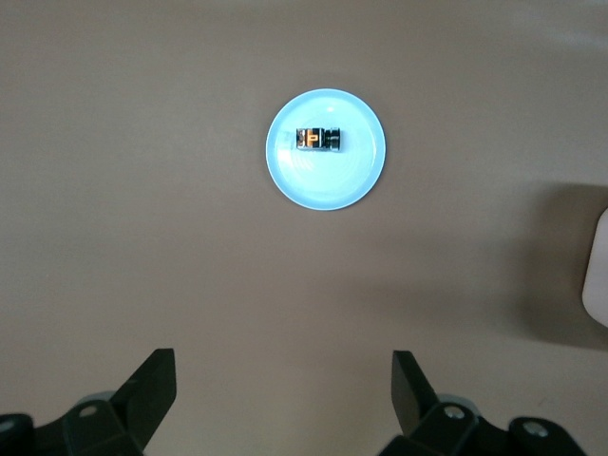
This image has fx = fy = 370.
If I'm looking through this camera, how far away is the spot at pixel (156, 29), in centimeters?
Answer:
59.0 cm
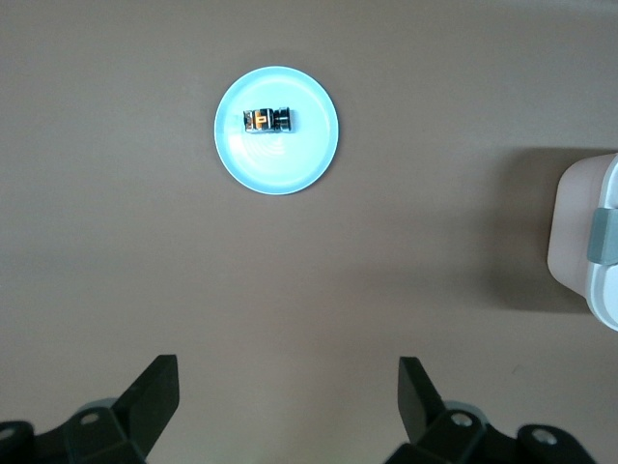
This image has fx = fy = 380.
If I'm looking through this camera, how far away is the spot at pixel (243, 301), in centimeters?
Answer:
61.9 cm
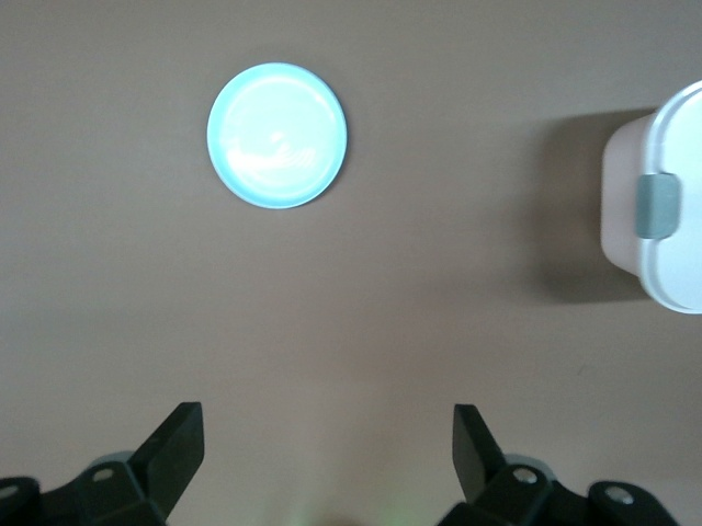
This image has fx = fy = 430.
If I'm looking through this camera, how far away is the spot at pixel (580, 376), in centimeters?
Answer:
62.6 cm
